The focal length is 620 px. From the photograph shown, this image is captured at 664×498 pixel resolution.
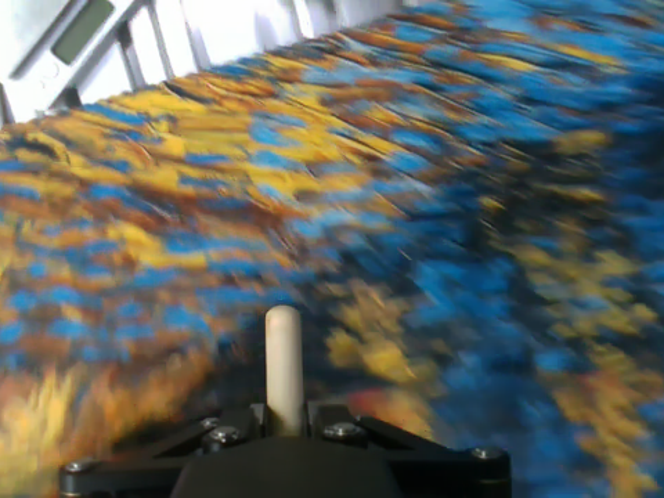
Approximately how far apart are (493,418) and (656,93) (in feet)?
0.715

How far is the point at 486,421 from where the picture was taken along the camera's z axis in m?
0.397

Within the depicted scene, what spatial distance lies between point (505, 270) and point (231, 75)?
20.1 centimetres

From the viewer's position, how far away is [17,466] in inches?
14.84

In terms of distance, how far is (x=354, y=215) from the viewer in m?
0.376

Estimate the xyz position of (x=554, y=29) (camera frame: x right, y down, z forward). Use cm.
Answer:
(12.9, -12.8, 37.3)

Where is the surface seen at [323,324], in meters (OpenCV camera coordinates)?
(-0.006, 0.046, 0.382)

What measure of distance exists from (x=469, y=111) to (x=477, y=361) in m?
0.152

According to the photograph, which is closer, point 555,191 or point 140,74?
point 140,74

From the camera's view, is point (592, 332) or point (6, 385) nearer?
point (6, 385)

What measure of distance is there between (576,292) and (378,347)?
4.91 inches

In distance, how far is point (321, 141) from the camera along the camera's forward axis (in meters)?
0.370

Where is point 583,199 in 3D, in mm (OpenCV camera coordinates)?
(150, -30, 385)

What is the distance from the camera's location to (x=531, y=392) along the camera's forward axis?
0.397 meters

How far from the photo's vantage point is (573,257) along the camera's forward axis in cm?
38.9

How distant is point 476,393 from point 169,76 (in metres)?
0.267

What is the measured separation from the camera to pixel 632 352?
39.8 cm

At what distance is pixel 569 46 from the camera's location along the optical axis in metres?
0.375

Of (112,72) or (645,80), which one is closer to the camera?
(112,72)

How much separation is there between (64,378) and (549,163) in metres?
0.319

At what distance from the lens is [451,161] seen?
377mm
